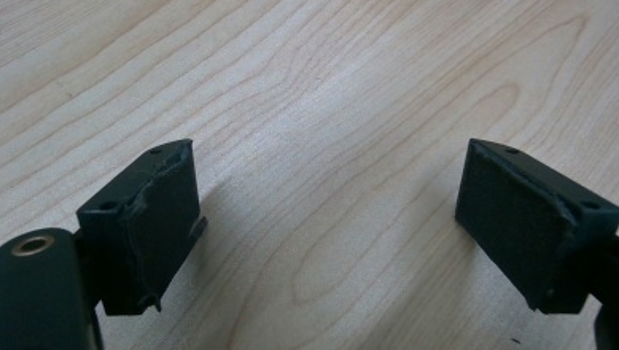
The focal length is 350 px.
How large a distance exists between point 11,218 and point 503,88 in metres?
0.163

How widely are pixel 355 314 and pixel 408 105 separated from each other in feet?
0.227

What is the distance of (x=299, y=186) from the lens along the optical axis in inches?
4.13

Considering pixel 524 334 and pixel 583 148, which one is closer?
pixel 524 334

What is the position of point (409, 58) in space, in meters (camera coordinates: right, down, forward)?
(0.037, -0.043, 0.126)

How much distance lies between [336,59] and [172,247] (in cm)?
8.6

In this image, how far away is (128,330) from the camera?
0.287ft

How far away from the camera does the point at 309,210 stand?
0.102 metres

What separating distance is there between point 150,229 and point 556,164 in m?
0.118

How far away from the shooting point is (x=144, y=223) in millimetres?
66

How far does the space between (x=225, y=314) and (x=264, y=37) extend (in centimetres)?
9.7

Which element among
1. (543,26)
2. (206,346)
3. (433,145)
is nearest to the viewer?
(206,346)

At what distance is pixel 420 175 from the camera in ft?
0.352

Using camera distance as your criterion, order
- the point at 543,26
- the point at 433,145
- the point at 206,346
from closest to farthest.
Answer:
the point at 206,346, the point at 433,145, the point at 543,26

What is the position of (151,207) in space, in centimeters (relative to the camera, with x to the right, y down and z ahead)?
(-3.2, 0.7, 6.9)

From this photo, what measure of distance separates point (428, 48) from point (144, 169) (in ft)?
0.353

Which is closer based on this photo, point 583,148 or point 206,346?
point 206,346

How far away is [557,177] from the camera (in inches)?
2.56

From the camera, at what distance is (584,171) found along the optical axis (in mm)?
109

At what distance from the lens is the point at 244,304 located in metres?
0.091

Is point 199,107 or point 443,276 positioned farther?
point 199,107

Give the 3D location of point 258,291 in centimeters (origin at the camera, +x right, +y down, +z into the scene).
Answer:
(-1.4, 3.1, 9.3)

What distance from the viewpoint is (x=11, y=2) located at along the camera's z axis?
134 mm
